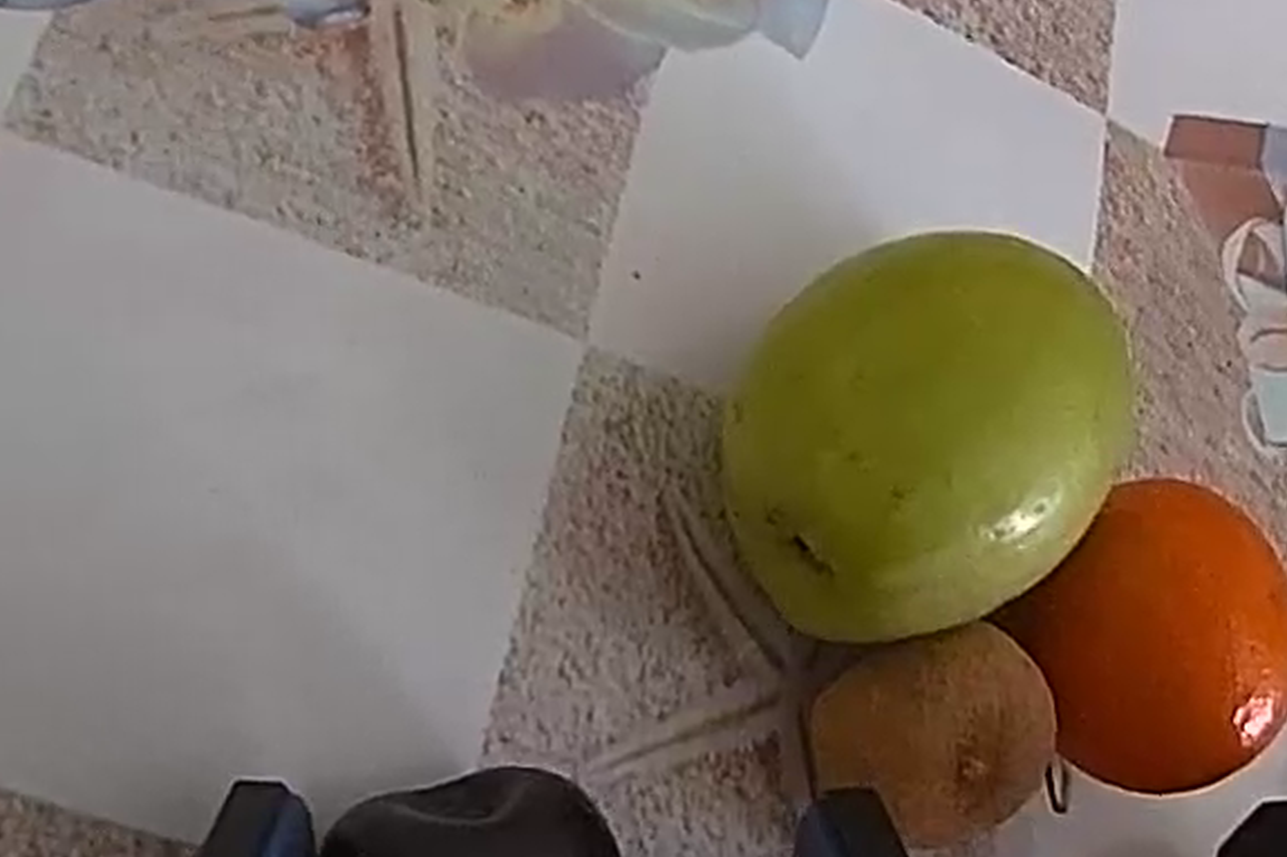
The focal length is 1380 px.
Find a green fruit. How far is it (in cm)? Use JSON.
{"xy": [934, 419], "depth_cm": 12.3}
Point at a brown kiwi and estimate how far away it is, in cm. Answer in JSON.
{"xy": [934, 721], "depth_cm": 13.2}
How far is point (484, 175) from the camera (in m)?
0.148
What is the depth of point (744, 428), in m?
0.131
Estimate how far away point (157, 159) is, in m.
0.136
